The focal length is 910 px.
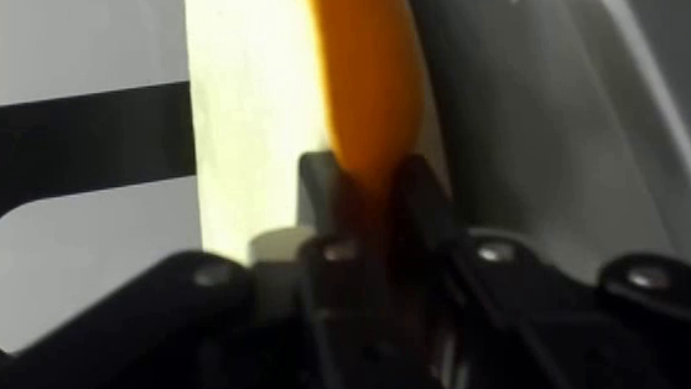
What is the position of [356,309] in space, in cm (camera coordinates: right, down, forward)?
(0.1, 1.3, 11.2)

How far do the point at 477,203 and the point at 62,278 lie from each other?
0.523 feet

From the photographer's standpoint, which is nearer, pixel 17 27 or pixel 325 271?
pixel 325 271

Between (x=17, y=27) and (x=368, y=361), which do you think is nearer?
(x=368, y=361)

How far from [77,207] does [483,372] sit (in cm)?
20.2

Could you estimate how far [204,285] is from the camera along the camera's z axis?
11.8 cm

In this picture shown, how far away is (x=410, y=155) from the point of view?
166 millimetres

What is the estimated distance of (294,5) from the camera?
173mm

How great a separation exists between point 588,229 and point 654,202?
0.69 inches

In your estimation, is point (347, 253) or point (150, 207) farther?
point (150, 207)

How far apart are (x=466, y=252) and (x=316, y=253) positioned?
22mm

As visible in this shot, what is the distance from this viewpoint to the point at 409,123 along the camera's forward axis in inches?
6.59

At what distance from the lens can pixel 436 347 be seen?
0.144m

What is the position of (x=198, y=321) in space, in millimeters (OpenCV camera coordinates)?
(-18, 15, 112)

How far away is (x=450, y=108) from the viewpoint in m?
0.213

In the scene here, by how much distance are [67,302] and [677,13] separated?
221 millimetres

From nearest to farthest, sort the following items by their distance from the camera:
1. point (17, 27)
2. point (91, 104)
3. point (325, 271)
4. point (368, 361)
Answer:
point (368, 361)
point (325, 271)
point (91, 104)
point (17, 27)

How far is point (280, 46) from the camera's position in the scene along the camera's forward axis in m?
0.182

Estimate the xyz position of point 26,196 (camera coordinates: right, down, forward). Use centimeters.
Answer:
(-10.3, 0.1, 28.5)

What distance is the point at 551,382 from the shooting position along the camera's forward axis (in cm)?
10.2

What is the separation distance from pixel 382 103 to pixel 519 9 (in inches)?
1.55

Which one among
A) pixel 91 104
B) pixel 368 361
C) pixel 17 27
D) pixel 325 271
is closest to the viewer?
pixel 368 361

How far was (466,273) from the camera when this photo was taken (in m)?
0.132
